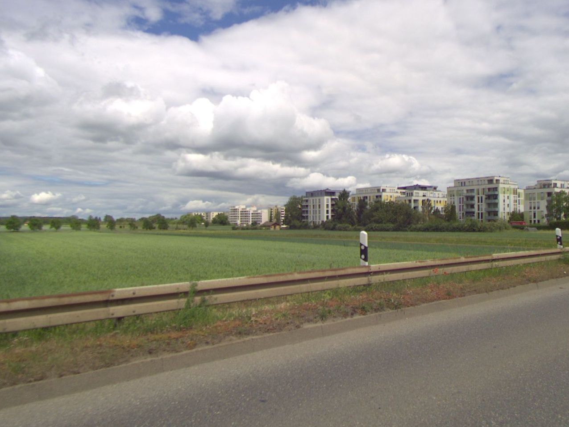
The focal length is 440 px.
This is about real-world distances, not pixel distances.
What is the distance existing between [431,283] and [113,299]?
27.6 feet

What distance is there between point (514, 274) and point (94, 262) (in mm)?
21738

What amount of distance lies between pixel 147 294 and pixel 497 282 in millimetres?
9040

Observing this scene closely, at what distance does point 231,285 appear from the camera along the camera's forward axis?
1432 cm

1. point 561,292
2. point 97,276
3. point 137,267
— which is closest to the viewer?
point 561,292

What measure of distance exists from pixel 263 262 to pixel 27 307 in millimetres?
12902

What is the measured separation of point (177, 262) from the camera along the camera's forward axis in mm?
24285

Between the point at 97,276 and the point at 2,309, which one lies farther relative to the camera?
the point at 97,276

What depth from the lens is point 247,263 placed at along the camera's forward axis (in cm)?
2268

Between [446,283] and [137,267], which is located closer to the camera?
[446,283]

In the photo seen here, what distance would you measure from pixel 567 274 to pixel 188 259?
19.8m

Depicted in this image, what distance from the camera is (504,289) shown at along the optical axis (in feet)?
26.5

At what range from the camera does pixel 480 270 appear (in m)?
9.12

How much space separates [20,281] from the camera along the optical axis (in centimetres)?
1774

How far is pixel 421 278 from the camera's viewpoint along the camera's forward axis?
798 centimetres

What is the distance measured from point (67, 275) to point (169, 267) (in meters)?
4.08

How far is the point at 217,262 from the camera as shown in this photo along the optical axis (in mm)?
22715

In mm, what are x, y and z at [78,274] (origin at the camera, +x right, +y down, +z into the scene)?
(-8635, 2501, 19579)

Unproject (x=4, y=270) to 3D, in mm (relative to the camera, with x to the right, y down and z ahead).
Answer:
(-13431, 2641, 22677)

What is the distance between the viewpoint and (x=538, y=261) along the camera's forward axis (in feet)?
34.9

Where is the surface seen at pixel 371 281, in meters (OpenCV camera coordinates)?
(1.44, 1.08, 7.21)

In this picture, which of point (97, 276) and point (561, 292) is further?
point (97, 276)

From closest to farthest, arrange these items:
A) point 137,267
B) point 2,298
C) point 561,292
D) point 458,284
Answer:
point 458,284
point 561,292
point 2,298
point 137,267
